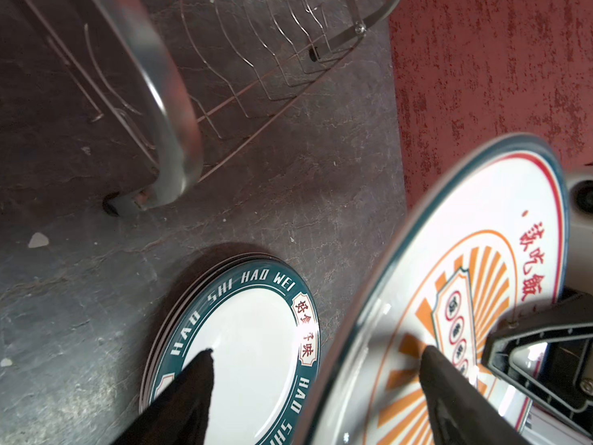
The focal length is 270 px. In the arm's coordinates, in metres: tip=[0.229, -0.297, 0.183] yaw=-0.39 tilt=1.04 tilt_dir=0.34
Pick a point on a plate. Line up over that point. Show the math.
Plate: at (470, 267)
Spot straight below the gripper: (134, 302)
Offset right in the image ≈ 0.043 m
Offset up in the image ≈ 0.030 m
Image right, in the arm's axes = (cos(yaw), sin(yaw)) = (cos(-0.39), sin(-0.39)) = (0.925, -0.380)
Image up, in the arm's axes = (-sin(yaw), cos(yaw)) = (0.380, 0.925)
Move = offset right × image right + offset up × image up = 0.043 × (0.925, -0.380) + 0.030 × (0.380, 0.925) = (0.051, 0.011) m
Goal = tip + move = (0.229, -0.297) + (0.051, 0.011) = (0.280, -0.286) m
Distance to move = √(0.051² + 0.011²) = 0.052 m
Lined up already (within 0.02 m)? 0.052 ≥ 0.02, so no
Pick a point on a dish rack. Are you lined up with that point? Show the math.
Dish rack: at (206, 8)
Spot straight below the gripper: (134, 302)
Offset right in the image ≈ 0.037 m
Offset up in the image ≈ 0.251 m
Image right, in the arm's axes = (cos(yaw), sin(yaw)) = (cos(-0.39), sin(-0.39)) = (0.925, -0.380)
Image up, in the arm's axes = (-sin(yaw), cos(yaw)) = (0.380, 0.925)
Move = offset right × image right + offset up × image up = 0.037 × (0.925, -0.380) + 0.251 × (0.380, 0.925) = (0.130, 0.218) m
Goal = tip + move = (0.229, -0.297) + (0.130, 0.218) = (0.359, -0.079) m
Distance to move = √(0.130² + 0.218²) = 0.254 m
Lined up (within 0.02 m)? 0.254 ≥ 0.02, so no
